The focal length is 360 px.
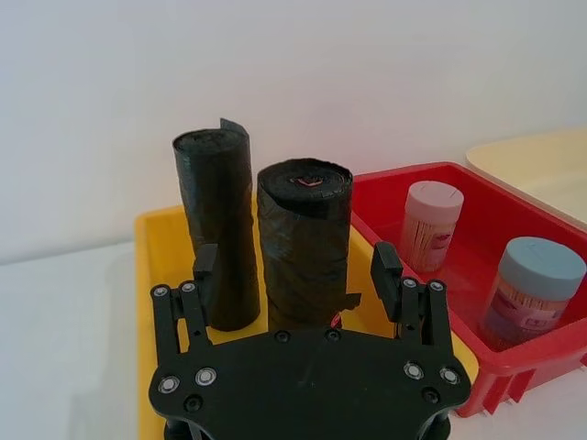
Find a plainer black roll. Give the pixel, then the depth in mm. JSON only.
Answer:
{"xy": [213, 229], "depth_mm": 234}

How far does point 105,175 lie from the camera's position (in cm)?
35.3

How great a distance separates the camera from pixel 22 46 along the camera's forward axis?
280 millimetres

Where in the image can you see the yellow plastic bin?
[150, 256]

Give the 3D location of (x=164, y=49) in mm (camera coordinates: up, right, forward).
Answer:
(147, -116, 321)

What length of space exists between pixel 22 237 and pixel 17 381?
0.15m

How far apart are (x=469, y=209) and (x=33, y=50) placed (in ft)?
1.45

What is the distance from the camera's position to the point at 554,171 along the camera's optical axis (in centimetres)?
53.7

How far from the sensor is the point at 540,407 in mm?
252

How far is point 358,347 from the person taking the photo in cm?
12.2

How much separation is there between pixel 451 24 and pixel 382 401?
0.46 meters

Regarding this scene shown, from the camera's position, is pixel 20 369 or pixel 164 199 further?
pixel 164 199

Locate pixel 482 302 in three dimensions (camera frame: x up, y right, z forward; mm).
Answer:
(-81, 171, 327)

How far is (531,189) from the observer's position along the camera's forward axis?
508 millimetres

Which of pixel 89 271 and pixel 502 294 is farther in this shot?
pixel 89 271

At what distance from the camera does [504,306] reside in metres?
0.27

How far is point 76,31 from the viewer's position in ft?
0.95

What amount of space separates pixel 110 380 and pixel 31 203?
0.632ft

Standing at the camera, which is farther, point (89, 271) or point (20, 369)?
point (89, 271)

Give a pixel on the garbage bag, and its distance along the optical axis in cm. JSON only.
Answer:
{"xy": [304, 240], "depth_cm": 18.2}
